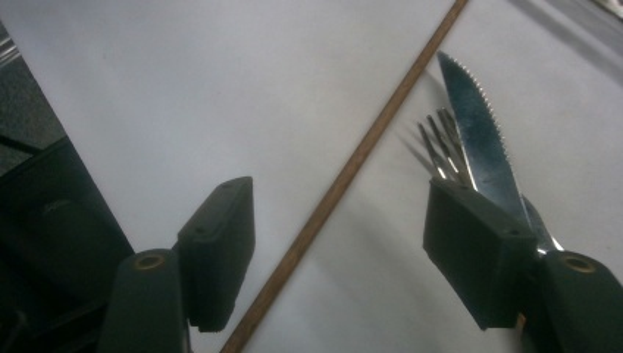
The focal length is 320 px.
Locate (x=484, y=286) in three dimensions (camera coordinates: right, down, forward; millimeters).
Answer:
(38, 24, 70)

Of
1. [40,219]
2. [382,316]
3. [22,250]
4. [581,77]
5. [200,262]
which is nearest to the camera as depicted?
[200,262]

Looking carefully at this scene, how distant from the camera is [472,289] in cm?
7.4

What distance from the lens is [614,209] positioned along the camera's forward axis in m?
0.132

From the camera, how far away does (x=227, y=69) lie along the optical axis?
159 mm

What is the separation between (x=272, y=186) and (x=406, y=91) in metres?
0.076

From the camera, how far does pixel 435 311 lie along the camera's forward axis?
12.5cm

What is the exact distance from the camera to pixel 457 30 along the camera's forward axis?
0.158 meters

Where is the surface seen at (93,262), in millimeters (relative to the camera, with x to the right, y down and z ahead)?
(-129, 51, 187)

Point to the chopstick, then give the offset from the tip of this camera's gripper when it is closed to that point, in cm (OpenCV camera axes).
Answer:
(382, 125), offset (2.4, -3.0, 3.4)

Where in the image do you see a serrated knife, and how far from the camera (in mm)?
(476, 133), 130 mm

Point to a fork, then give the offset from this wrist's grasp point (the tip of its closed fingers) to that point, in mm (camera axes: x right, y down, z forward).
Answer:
(438, 144), offset (48, -21, 30)

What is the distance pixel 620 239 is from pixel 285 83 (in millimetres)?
157

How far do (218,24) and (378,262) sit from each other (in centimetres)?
14.2

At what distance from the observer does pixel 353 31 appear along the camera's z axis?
0.529ft

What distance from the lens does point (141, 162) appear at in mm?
147

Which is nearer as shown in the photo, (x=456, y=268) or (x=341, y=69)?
(x=456, y=268)

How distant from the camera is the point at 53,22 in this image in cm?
17.1

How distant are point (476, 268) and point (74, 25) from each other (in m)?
0.217

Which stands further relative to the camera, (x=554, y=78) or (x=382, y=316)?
(x=554, y=78)
